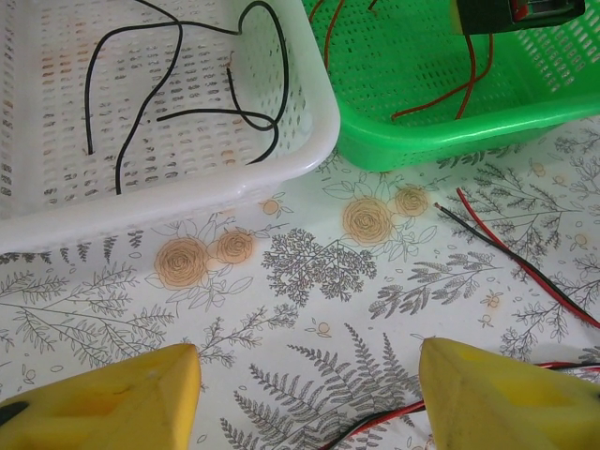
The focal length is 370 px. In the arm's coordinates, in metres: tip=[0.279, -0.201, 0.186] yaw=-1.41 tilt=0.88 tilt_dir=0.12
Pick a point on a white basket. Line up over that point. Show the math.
White basket: pixel (184, 164)
Where the gripper would land: (296, 378)
Offset right in the image ≈ -0.093 m
Offset up in the image ≈ 0.164 m
Image right, in the arm's axes = (cos(yaw), sin(yaw)) = (cos(-1.41), sin(-1.41)) = (0.160, -0.987)
Image up, in the arm's axes = (-sin(yaw), cos(yaw)) = (0.987, 0.160)
Move = offset right × image right + offset up × image up = -0.093 × (0.160, -0.987) + 0.164 × (0.987, 0.160) = (0.147, 0.118) m
New position = tip + move = (0.279, -0.201) + (0.147, 0.118) = (0.426, -0.083) m
Length of the move = √(0.147² + 0.118²) = 0.189 m
Lined up already (within 0.02 m)? 0.189 ≥ 0.02, so no
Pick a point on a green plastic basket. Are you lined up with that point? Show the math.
Green plastic basket: pixel (397, 58)
Where the gripper would land: (296, 378)
Offset right in the image ≈ 0.098 m
Offset up in the image ≈ 0.286 m
Image right, in the arm's axes = (cos(yaw), sin(yaw)) = (cos(-1.41), sin(-1.41)) = (0.160, -0.987)
Image up, in the arm's axes = (-sin(yaw), cos(yaw)) = (0.987, 0.160)
Move = offset right × image right + offset up × image up = 0.098 × (0.160, -0.987) + 0.286 × (0.987, 0.160) = (0.298, -0.051) m
New position = tip + move = (0.279, -0.201) + (0.298, -0.051) = (0.577, -0.252) m
Length of the move = √(0.298² + (-0.051)²) = 0.302 m
Lined up (within 0.02 m)? 0.302 ≥ 0.02, so no
